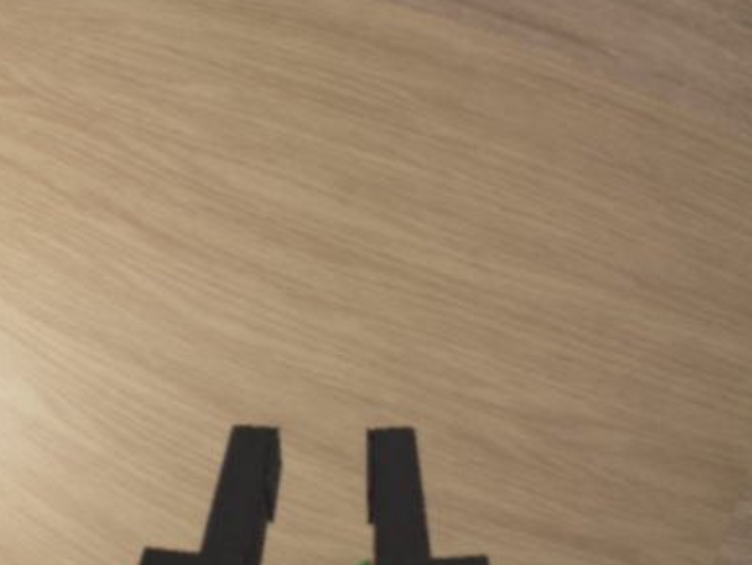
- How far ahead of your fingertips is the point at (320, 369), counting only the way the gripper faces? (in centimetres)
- 23.4 centimetres.
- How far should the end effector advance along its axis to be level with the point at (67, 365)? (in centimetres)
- Still 24.1 centimetres.
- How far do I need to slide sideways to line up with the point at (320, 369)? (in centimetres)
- About 1.7 centimetres to the left.
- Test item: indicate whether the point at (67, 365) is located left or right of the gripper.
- Confirmed: left.
